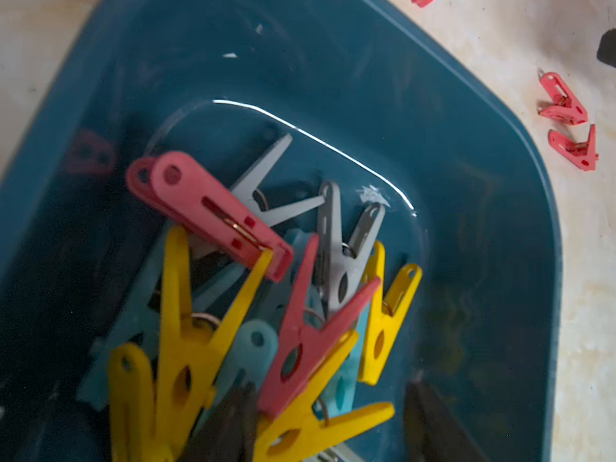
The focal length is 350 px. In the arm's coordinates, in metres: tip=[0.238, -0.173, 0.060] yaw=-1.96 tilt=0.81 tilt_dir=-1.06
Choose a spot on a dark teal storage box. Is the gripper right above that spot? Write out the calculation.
Dark teal storage box: pixel (500, 166)
Going straight down, the gripper lands at: (294, 381)
Gap right in the picture ~ 0.077 m
Gap up in the picture ~ 0.070 m
Picture right, in the arm's axes = (cos(yaw), sin(yaw)) = (cos(-1.96), sin(-1.96)) = (-0.379, -0.925)
Picture up, in the arm's axes = (-sin(yaw), cos(yaw)) = (0.925, -0.379)
Move = gap right * picture right + gap up * picture up = 0.077 * (-0.379, -0.925) + 0.070 * (0.925, -0.379) = (0.036, -0.098) m
Goal = tip + move = (0.238, -0.173) + (0.036, -0.098) = (0.274, -0.271) m
Distance to move = sqrt(0.036**2 + (-0.098)**2) = 0.104 m
Lined up (within 0.02 m)? 0.104 >= 0.02, so no
